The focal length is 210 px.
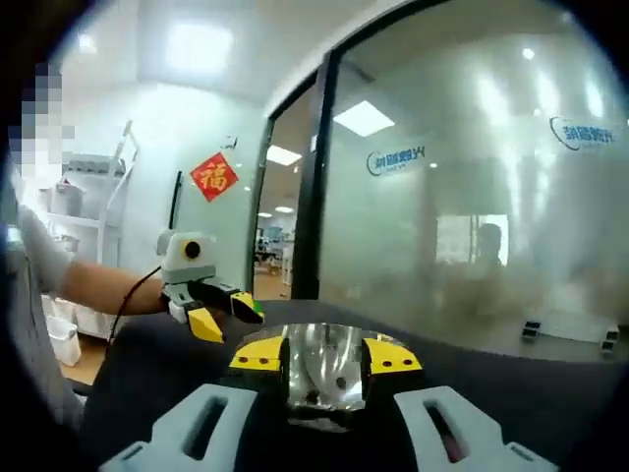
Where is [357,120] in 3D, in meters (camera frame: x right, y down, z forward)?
(0.153, -0.533, 0.802)

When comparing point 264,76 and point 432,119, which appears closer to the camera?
point 432,119

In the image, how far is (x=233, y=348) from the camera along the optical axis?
333 millimetres

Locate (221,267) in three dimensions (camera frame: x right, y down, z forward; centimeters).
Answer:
(-88.5, 23.9, 165.8)

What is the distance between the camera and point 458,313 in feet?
1.47

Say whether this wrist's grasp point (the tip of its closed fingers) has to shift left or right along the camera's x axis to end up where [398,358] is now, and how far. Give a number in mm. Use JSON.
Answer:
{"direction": "right", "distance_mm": 22}

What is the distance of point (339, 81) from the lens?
0.92 m

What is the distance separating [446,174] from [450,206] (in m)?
0.10

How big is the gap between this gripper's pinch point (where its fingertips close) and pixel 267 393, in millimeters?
78

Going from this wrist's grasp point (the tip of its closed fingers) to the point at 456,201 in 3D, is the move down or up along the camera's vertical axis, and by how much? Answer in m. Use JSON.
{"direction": "up", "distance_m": 0.163}

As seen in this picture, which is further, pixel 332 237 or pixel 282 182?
pixel 282 182

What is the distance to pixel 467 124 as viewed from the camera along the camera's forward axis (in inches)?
16.71

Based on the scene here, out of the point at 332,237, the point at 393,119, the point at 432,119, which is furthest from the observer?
the point at 332,237

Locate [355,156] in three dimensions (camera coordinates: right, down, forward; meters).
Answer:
(0.135, -0.347, 0.803)

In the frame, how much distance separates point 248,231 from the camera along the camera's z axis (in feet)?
5.77

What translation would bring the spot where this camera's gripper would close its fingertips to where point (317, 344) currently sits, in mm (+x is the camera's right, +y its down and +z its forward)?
(-18, 91, 139)

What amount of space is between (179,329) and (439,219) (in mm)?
711

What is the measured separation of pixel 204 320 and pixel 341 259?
696 millimetres

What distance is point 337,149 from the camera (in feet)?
2.95

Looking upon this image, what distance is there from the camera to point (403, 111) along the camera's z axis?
1.986ft

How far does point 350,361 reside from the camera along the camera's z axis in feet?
0.81

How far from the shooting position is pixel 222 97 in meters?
1.56

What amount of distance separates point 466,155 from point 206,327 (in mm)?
666

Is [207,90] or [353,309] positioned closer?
[353,309]

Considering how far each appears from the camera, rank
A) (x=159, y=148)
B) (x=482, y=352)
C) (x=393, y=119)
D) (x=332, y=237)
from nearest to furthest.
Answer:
1. (x=482, y=352)
2. (x=393, y=119)
3. (x=332, y=237)
4. (x=159, y=148)

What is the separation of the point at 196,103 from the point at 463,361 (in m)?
2.51

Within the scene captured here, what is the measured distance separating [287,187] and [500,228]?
4.772 ft
